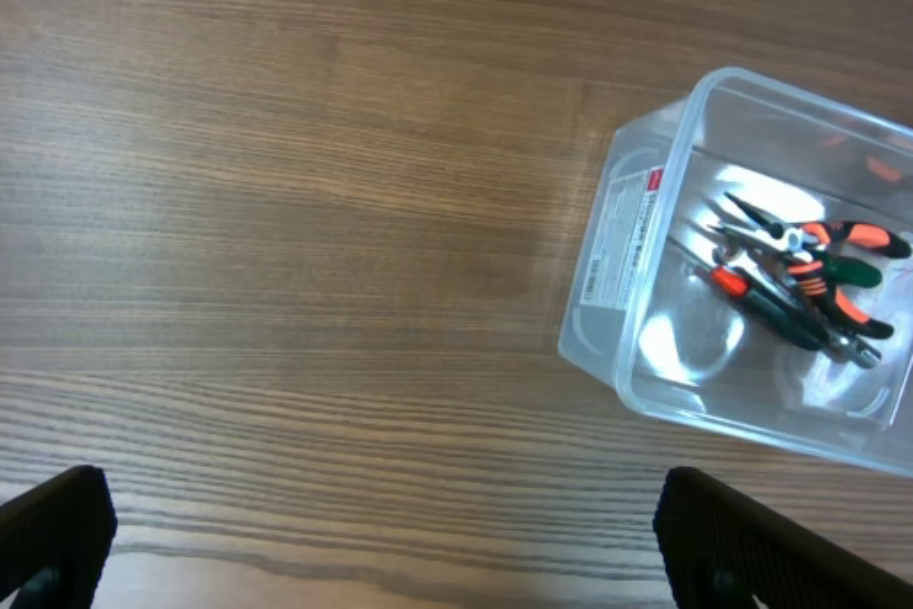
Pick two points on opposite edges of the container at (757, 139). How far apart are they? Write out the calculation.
Actual size ~ 18.8 cm
Edges: (751, 438), (831, 102)
Apparent size = sqrt((831 - 751)**2 + (438 - 102)**2) = 345 px
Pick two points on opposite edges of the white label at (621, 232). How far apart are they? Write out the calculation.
Actual size ~ 7.8 cm
Edges: (602, 306), (637, 174)
Apparent size = sqrt((637 - 602)**2 + (306 - 174)**2) = 137 px
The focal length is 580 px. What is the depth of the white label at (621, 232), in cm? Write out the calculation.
Distance = focal length * actual size / apparent size = 580 * 7.8 / 137 = 33.0 cm
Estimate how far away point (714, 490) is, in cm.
8.1
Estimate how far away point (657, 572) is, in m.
0.42
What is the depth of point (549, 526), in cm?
40.4
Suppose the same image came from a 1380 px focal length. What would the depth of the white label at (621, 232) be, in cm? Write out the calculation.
Distance = focal length * actual size / apparent size = 1380 * 7.8 / 137 = 78.6 cm
